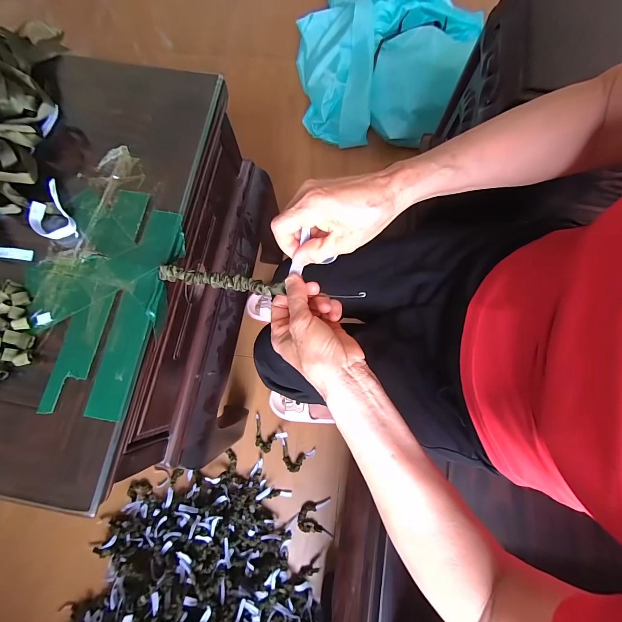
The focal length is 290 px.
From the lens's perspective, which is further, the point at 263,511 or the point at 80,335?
the point at 263,511

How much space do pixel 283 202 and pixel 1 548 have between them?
4.311 feet

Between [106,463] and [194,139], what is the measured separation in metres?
0.401

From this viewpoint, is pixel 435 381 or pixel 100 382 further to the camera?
pixel 435 381

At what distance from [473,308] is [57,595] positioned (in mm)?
1190

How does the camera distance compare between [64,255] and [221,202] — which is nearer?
[64,255]

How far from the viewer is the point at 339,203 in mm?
251

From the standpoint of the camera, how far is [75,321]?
334 millimetres

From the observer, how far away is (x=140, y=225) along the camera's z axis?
14.19 inches

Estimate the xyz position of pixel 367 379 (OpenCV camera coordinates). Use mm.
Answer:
(50, 60, 258)

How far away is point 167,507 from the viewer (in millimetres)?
780

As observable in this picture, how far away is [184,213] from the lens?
372mm

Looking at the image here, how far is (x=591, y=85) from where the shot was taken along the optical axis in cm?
24.7

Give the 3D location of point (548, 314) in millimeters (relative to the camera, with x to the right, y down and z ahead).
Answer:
(213, 4, 264)

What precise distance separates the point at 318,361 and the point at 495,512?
16.70 inches

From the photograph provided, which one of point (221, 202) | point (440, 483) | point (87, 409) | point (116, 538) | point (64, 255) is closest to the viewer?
point (440, 483)

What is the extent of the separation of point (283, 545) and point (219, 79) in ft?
3.401

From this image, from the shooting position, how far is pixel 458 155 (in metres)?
0.255

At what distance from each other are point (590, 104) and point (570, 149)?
0.105 feet

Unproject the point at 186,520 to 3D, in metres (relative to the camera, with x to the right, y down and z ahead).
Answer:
(-0.313, 0.525, 0.737)

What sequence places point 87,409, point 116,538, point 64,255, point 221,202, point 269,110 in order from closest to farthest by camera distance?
point 87,409 < point 64,255 < point 221,202 < point 116,538 < point 269,110

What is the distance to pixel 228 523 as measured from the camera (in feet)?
2.478

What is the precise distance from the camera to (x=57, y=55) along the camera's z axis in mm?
415
